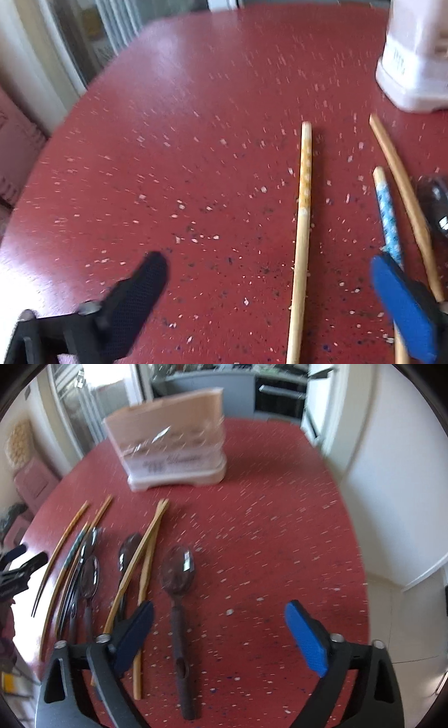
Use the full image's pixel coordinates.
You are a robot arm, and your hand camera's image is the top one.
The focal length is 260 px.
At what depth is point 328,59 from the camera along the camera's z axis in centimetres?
27.8

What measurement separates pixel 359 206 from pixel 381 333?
0.087 metres

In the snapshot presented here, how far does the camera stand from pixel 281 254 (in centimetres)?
15.3

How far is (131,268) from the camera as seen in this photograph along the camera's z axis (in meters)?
0.169

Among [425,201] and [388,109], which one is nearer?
[425,201]

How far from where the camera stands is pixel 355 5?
0.427 meters

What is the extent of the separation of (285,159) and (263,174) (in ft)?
0.072

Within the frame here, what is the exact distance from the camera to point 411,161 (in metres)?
0.169

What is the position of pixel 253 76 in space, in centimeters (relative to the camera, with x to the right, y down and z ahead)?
(3.0, -12.1, 27.9)

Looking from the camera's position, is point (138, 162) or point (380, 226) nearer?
point (380, 226)

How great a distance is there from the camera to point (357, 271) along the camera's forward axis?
13.4 centimetres

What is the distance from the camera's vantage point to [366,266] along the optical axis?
13.4 cm

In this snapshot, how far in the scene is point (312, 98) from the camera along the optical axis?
23.6 centimetres

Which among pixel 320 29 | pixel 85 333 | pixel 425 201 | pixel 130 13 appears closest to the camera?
pixel 85 333

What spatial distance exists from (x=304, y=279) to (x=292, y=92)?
187 millimetres

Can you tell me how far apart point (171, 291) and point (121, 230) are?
0.067 meters

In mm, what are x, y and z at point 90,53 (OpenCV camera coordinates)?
(-549, -492, 833)

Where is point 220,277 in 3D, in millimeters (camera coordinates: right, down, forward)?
(-3, 59, 153)

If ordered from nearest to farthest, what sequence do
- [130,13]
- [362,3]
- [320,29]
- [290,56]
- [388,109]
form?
[388,109]
[290,56]
[320,29]
[130,13]
[362,3]

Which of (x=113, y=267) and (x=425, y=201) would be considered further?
(x=113, y=267)

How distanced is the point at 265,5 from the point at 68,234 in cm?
56.1

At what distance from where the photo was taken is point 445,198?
125mm

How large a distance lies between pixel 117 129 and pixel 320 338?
0.274m
